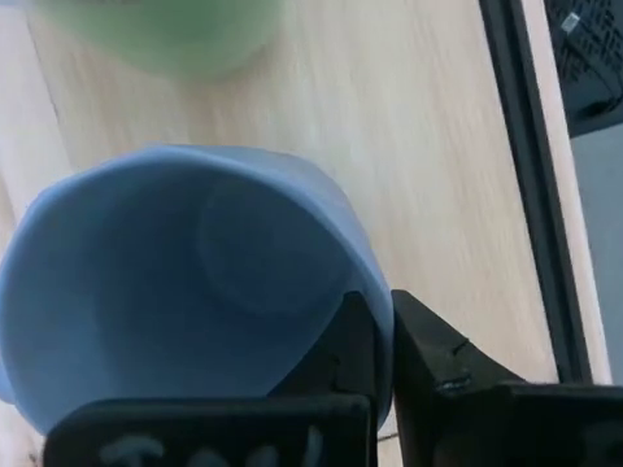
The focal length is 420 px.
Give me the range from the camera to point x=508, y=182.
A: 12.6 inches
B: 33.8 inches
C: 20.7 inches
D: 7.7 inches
D
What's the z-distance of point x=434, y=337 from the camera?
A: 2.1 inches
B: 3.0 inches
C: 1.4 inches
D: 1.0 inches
B
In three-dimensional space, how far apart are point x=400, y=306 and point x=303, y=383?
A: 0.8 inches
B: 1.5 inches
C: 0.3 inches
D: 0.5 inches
B
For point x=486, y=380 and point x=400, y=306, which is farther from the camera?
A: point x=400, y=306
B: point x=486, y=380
A
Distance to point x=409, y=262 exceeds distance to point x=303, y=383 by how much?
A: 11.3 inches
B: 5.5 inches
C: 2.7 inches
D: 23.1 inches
B
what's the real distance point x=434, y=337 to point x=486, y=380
0.6 inches
